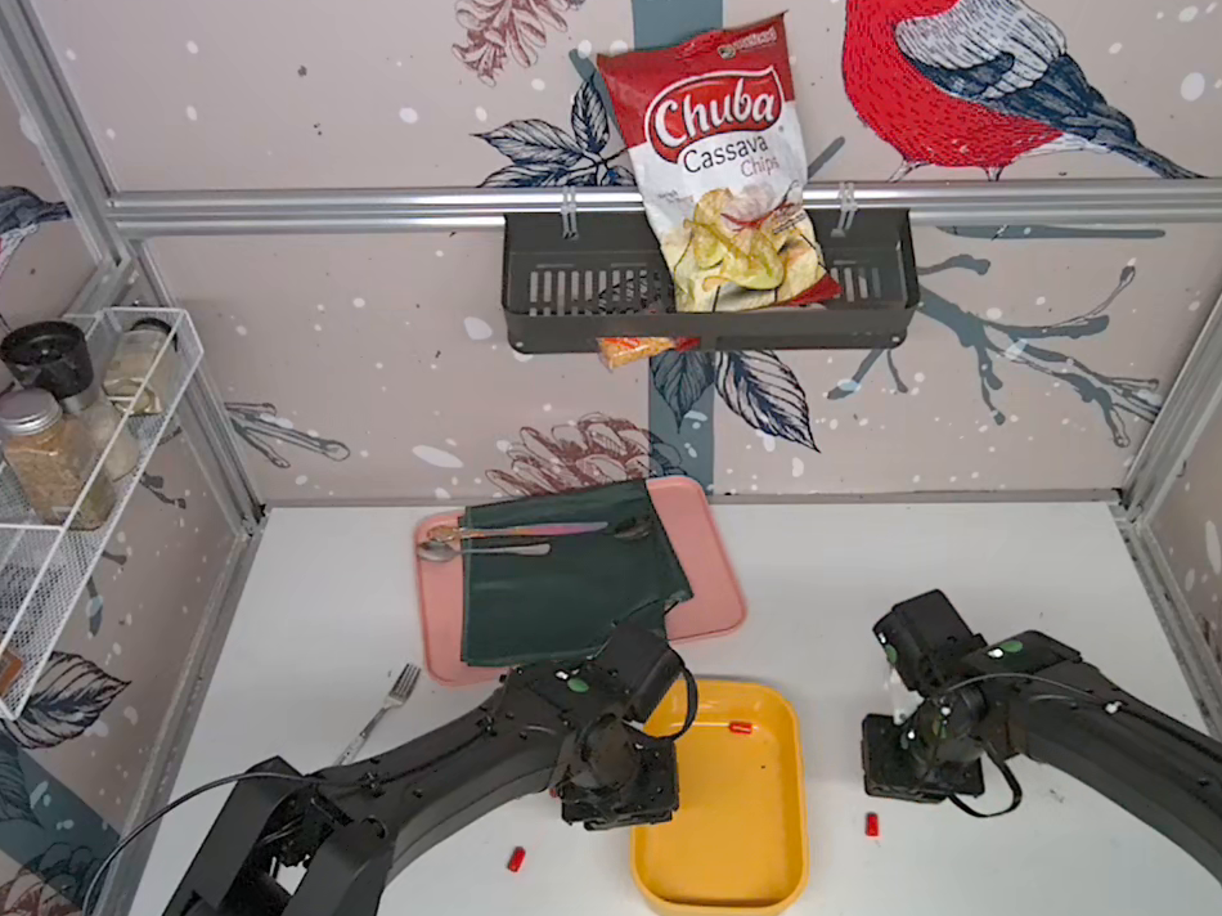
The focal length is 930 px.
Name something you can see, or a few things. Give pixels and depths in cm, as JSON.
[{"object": "small silver spoon", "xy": [434, 549], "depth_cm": 116.0}, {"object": "dark green cloth napkin", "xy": [510, 602], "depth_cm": 112.2}, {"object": "fork with white handle", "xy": [401, 690], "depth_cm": 105.2}, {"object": "pink plastic tray", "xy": [714, 605], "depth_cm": 111.1}, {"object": "long gold colourful spoon", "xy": [443, 529], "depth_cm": 119.6}]
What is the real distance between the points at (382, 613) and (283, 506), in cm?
25.0
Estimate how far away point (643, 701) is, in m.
0.74
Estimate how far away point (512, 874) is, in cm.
91.2
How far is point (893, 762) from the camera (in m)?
0.80
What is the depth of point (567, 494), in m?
1.24
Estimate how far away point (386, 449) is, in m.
1.23
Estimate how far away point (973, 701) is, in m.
0.65
